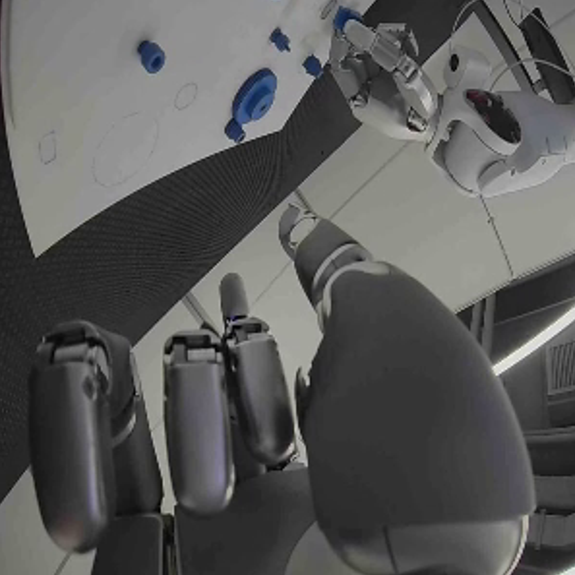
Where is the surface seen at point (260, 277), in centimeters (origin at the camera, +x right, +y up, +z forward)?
(-16.4, 4.7, 158.6)

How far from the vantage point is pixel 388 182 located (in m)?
1.489

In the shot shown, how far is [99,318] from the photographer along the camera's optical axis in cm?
37.5

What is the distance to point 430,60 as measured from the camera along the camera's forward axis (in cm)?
109.7

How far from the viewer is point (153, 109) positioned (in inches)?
7.16

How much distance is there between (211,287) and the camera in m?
1.355

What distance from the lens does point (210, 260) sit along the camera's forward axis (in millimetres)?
842

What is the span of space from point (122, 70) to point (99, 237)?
16.2cm

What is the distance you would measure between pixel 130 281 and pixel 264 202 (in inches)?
21.72

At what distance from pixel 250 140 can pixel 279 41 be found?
0.187 meters

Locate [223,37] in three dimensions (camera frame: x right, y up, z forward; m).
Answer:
(-0.054, 0.164, 0.178)

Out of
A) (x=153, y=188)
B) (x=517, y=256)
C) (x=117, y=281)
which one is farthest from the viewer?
(x=517, y=256)

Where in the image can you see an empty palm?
(268, 533)

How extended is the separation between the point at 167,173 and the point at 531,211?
174.4 centimetres

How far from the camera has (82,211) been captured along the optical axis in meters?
0.187

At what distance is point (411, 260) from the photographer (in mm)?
1536

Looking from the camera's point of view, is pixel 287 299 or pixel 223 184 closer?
pixel 223 184

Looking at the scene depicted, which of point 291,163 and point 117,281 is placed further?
point 291,163
